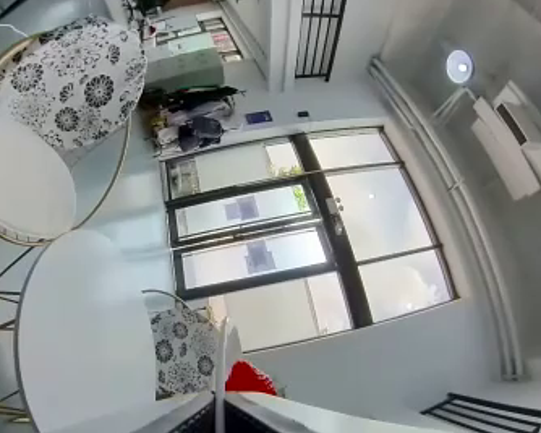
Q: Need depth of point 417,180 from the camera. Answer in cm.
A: I'd say 422.1 centimeters.
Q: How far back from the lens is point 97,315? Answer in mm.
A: Its depth is about 342 millimeters.
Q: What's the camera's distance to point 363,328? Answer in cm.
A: Roughly 288.7 centimeters.
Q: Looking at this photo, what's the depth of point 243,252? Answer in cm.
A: The camera is 347.8 centimeters from point 243,252.
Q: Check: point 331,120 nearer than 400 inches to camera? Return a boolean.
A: true
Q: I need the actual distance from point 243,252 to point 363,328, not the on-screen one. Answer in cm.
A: Around 191.5 centimeters, point to point.
